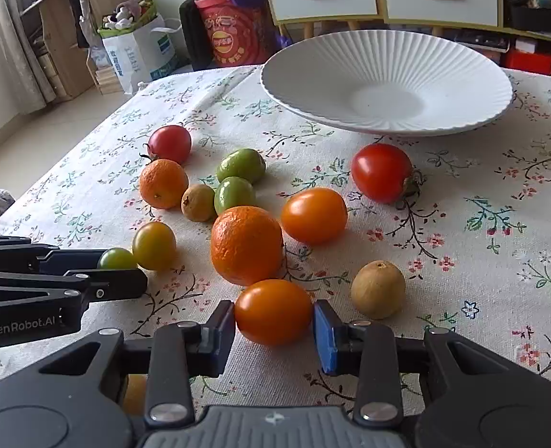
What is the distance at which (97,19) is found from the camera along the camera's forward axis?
52.51 inches

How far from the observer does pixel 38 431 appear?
0.042m

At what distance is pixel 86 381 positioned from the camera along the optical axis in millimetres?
60

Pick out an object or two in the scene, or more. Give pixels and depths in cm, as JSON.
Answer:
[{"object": "tiled floor", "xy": [13, 139], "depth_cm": 172.2}, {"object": "dark chair", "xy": [192, 29], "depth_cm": 121.9}]

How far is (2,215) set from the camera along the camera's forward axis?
352mm

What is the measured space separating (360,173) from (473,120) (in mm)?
91

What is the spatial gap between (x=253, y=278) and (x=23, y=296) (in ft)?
0.361

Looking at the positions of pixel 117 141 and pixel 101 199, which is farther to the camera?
pixel 117 141

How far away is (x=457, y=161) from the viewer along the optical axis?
0.226 meters

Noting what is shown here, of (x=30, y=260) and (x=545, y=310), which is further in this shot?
(x=30, y=260)

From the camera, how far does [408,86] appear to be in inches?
11.54

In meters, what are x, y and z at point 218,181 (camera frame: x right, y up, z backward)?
(-0.044, 0.032, -0.270)

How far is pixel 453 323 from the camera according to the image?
5.86 inches

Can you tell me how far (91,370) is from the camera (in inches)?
2.55

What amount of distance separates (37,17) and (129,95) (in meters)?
1.007

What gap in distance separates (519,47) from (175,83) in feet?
3.388

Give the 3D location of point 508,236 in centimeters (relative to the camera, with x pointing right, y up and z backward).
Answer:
(13.3, -0.7, -17.2)
